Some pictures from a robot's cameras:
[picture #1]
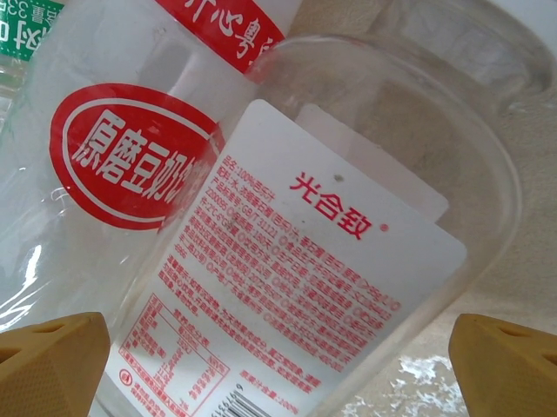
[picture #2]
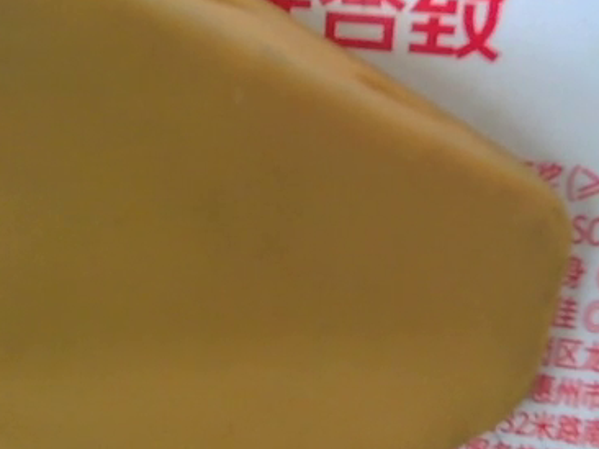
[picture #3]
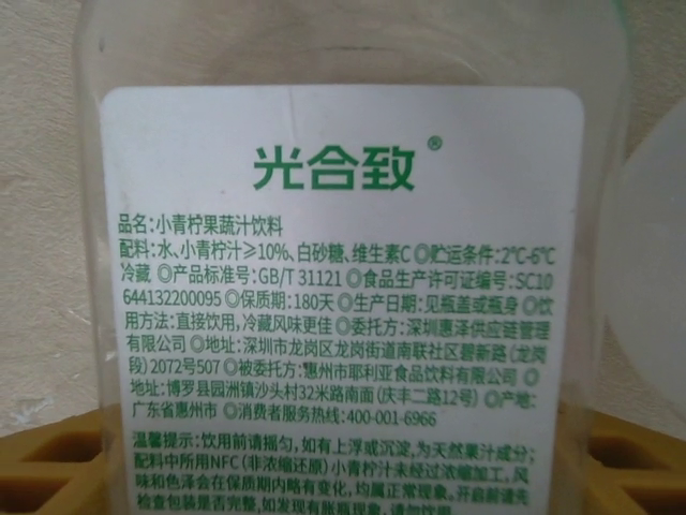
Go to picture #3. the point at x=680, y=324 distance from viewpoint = 0.089 metres
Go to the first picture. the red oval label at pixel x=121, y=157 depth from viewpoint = 0.078 metres
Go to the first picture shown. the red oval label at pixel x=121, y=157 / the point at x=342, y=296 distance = 0.058 metres
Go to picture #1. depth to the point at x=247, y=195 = 0.073 metres
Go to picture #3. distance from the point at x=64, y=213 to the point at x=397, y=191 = 0.074 metres
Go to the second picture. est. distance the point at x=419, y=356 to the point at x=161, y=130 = 0.027 metres
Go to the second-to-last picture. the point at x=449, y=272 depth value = 0.051 metres
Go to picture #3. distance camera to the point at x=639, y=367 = 0.091 metres
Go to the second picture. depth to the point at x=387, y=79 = 0.050 metres
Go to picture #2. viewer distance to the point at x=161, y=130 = 0.042 metres
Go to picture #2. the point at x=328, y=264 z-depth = 0.048 metres
